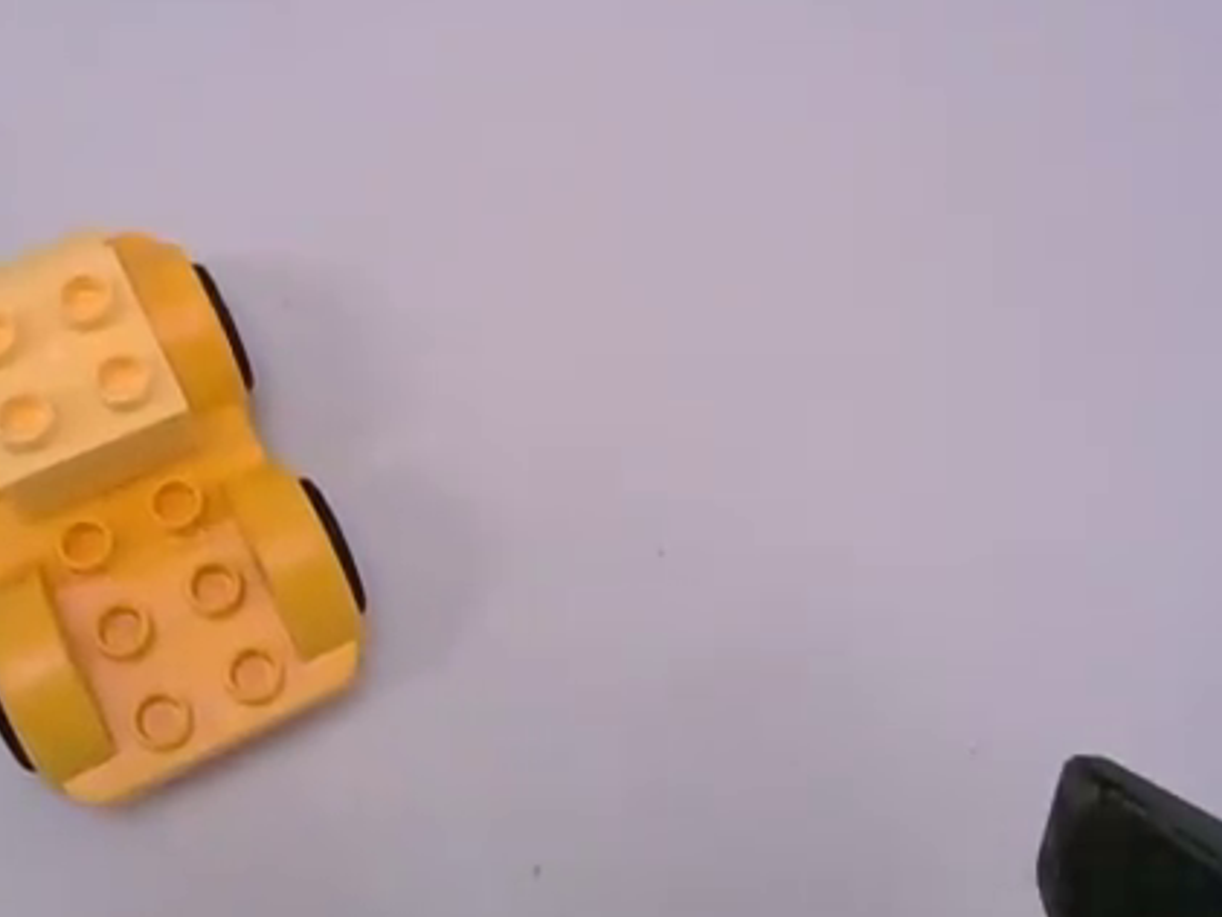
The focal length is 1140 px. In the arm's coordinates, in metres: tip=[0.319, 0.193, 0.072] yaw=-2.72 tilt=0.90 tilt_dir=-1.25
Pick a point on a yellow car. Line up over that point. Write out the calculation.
Yellow car: at (169, 602)
Spot straight below the gripper: (414, 888)
Gap right in the picture ~ -0.042 m
Gap up in the picture ~ 0.043 m
Picture right, in the arm's axes = (cos(yaw), sin(yaw)) = (cos(-2.72), sin(-2.72)) = (-0.912, -0.409)
Picture up, in the arm's axes = (-sin(yaw), cos(yaw)) = (0.409, -0.912)
Move = gap right * picture right + gap up * picture up = -0.042 * (-0.912, -0.409) + 0.043 * (0.409, -0.912) = (0.056, -0.022) m
New position = tip + move = (0.319, 0.193) + (0.056, -0.022) = (0.375, 0.171) m
Distance to move = sqrt(0.056**2 + (-0.022)**2) = 0.060 m
Lined up already (within 0.02 m)? 0.060 >= 0.02, so no
